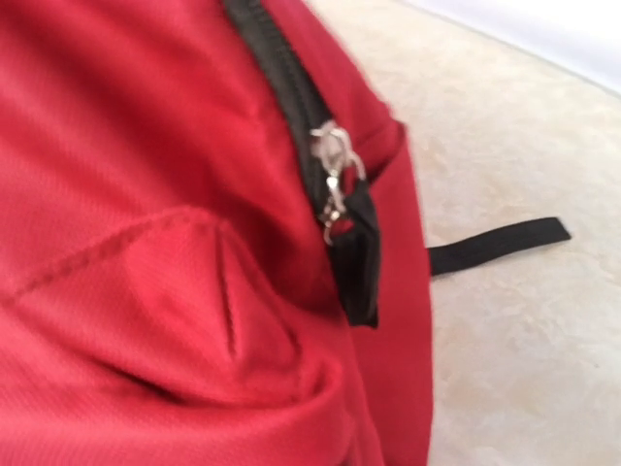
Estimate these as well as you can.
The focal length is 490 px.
Query: How far away from the viewer does point x=470, y=450 sit (metres)? Digits only.
Result: 0.282
Query: Distance from point x=212, y=31 to point x=439, y=320 (metres)? Digits only.
Result: 0.291
Query: For this image, determine the depth of point x=212, y=31. Measure in metres. Digits only.
Result: 0.094
